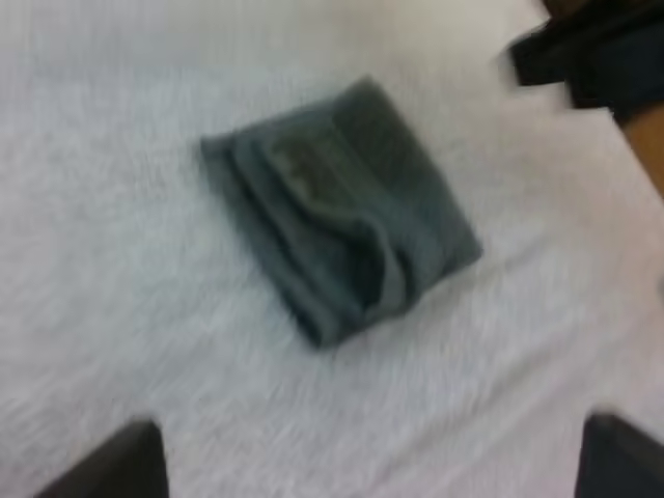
The real-world distance between the towel at (338,233) and the spot at pixel (591,51) is approximately 17.9 centimeters.
The nearer to the camera, of the towel at (338,233) and the spot at pixel (331,56), is the towel at (338,233).
Along the camera's viewing axis, the spot at pixel (200,368) is 32.2 centimeters out.
Of the two, the spot at pixel (457,134) and the spot at pixel (449,471), the farther is the spot at pixel (457,134).
